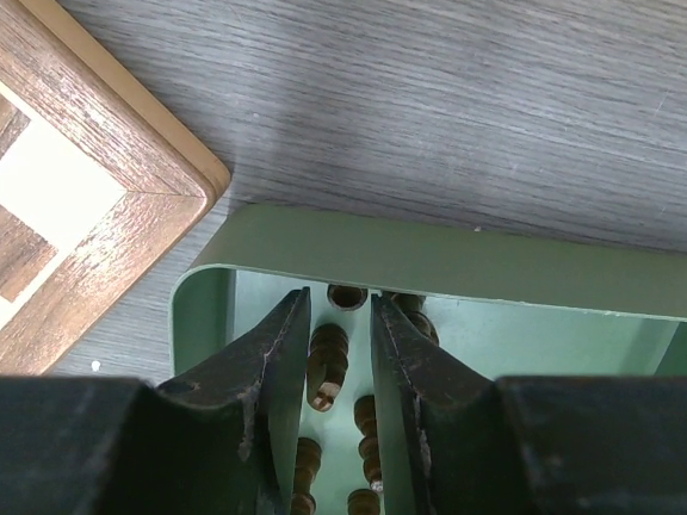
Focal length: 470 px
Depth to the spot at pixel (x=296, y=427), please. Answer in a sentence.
That's 11.8 centimeters.
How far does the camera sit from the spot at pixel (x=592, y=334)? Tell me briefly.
About 19.8 centimeters.
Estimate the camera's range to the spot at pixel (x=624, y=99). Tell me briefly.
Roughly 15.9 centimeters from the viewpoint.
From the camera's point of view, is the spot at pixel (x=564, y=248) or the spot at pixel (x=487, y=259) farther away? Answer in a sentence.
I'd go with the spot at pixel (x=564, y=248).
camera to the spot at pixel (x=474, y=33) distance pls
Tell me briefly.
Roughly 15.1 centimeters from the viewpoint.
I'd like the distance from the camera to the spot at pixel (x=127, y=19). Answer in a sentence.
I'd estimate 14.9 centimeters.
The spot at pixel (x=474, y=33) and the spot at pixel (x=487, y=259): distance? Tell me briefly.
Roughly 7.4 centimeters.
